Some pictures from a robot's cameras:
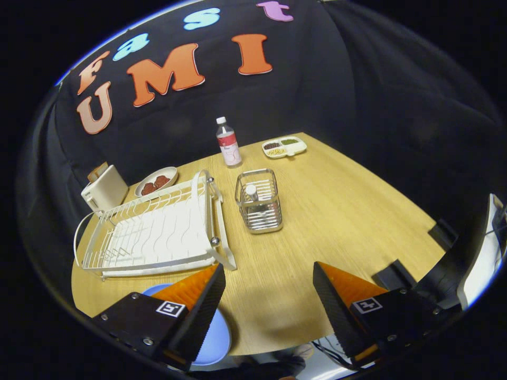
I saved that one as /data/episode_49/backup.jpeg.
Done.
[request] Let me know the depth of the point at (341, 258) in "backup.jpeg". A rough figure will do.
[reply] Approx. 215 mm
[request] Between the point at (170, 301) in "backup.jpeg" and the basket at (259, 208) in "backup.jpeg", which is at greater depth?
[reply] The basket at (259, 208) in "backup.jpeg"
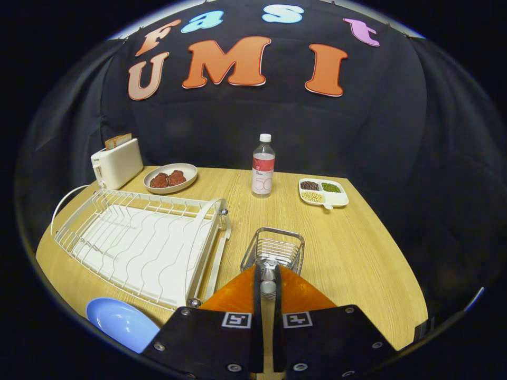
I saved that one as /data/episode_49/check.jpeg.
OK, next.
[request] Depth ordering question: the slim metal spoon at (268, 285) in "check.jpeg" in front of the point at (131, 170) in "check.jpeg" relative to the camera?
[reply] Yes
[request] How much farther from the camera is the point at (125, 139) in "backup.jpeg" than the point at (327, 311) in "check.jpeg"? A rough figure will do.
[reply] 579 mm
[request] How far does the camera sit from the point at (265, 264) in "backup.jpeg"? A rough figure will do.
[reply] Approx. 245 mm
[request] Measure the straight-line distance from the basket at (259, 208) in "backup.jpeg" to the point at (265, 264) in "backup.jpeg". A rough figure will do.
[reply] Approx. 108 mm
